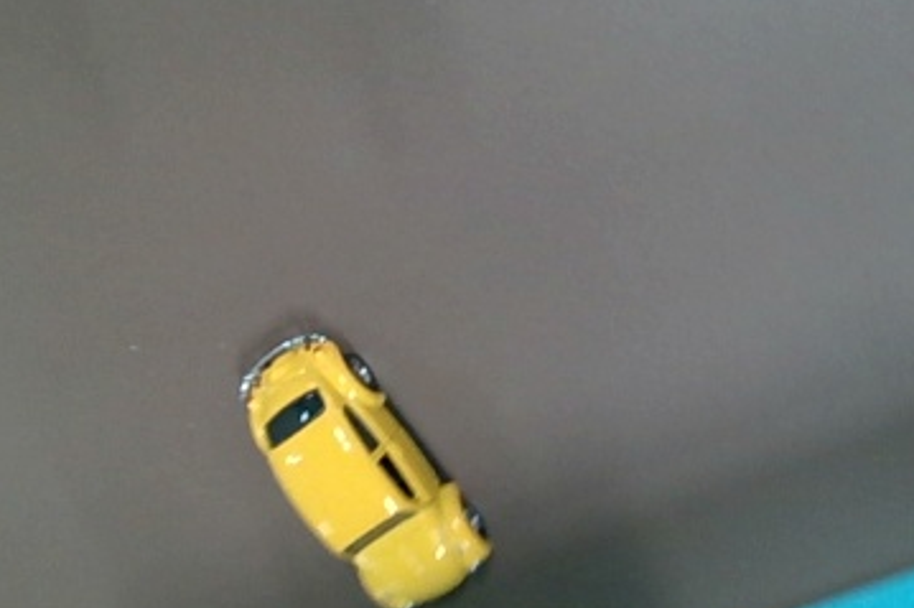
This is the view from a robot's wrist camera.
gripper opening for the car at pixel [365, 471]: 4.9 cm.
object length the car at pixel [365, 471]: 10.9 cm.
